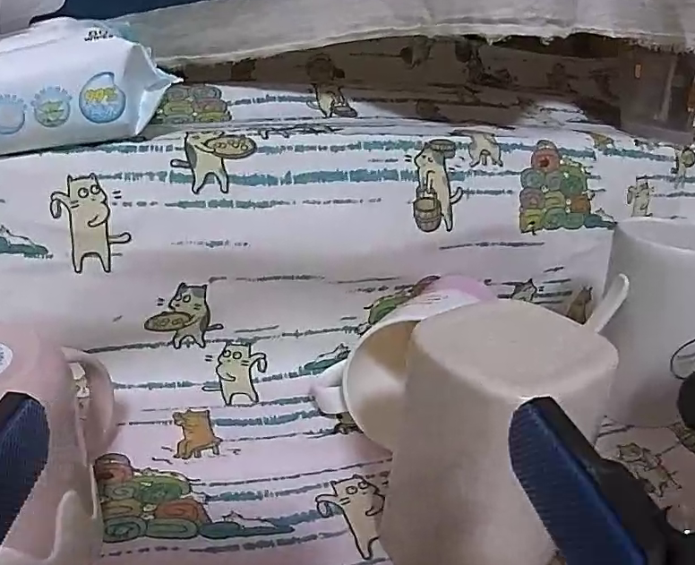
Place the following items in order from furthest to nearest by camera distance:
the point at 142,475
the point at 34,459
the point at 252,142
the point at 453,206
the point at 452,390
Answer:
the point at 453,206 > the point at 252,142 > the point at 142,475 > the point at 452,390 > the point at 34,459

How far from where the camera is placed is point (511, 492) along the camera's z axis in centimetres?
16.5

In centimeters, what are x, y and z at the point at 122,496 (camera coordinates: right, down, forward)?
(-10.4, 10.5, 23.4)

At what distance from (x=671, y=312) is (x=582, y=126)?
0.220m

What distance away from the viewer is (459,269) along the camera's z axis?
0.351m

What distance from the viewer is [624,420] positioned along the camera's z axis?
30.2cm

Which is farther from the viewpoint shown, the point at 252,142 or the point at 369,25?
the point at 369,25

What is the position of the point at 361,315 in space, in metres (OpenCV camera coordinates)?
(0.009, 0.021, 0.352)

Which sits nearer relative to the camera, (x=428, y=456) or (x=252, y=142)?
(x=428, y=456)

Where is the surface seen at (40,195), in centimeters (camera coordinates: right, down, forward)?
(-15.8, -4.3, 25.0)

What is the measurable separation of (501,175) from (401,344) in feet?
0.464

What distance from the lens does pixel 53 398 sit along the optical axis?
0.169m

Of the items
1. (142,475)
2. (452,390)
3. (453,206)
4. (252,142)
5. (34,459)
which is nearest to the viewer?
(34,459)

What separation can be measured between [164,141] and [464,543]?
0.792 ft

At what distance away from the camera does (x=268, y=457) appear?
0.274m

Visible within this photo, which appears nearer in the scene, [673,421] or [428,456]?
[428,456]

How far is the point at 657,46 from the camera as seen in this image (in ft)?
1.171

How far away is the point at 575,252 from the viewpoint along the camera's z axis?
387 mm

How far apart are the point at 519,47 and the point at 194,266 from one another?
16.18 inches

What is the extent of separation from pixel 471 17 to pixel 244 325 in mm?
230

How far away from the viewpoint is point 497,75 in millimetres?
500

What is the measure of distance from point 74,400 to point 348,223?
0.179 m

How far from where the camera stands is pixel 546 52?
20.44 inches
